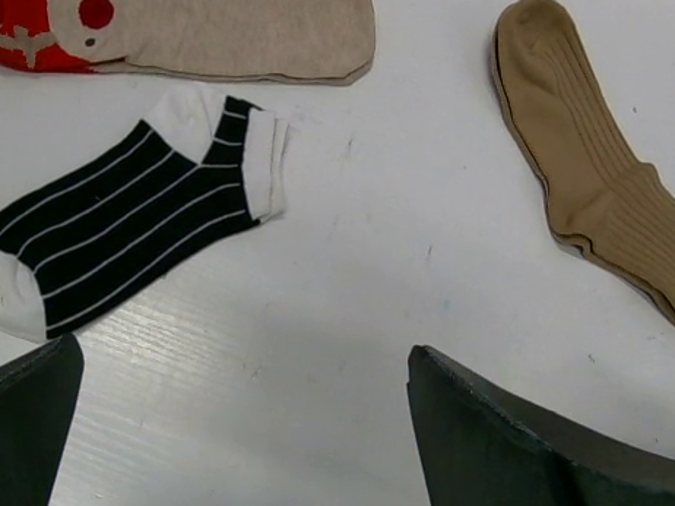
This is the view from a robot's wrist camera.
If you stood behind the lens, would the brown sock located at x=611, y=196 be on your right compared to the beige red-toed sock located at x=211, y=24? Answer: yes
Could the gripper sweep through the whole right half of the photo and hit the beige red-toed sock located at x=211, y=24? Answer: no
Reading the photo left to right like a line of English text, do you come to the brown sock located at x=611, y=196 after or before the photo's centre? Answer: after
